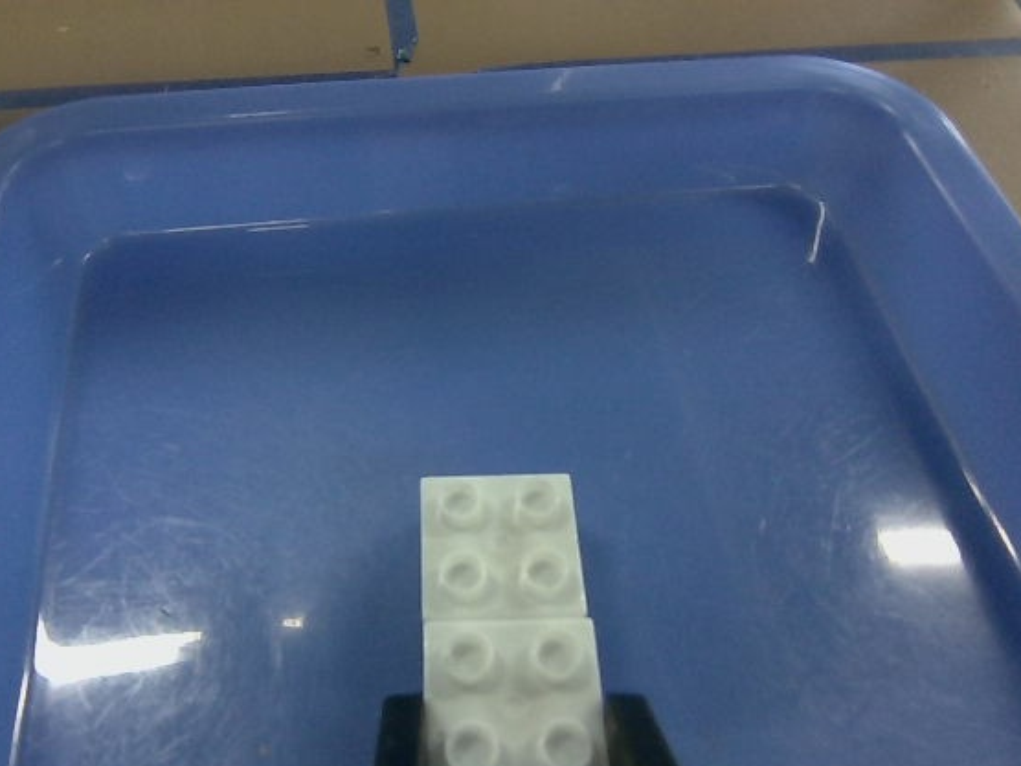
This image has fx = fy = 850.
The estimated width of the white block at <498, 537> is 1.2 inches.
